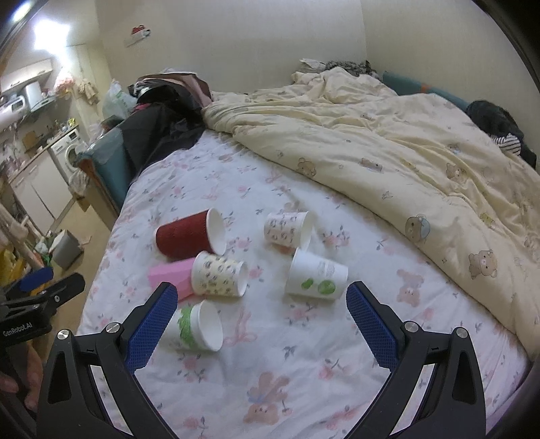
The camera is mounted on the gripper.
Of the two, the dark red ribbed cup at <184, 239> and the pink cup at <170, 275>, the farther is the dark red ribbed cup.
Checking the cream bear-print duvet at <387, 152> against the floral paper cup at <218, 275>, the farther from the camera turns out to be the cream bear-print duvet.
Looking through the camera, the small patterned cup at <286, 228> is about 13 in away.
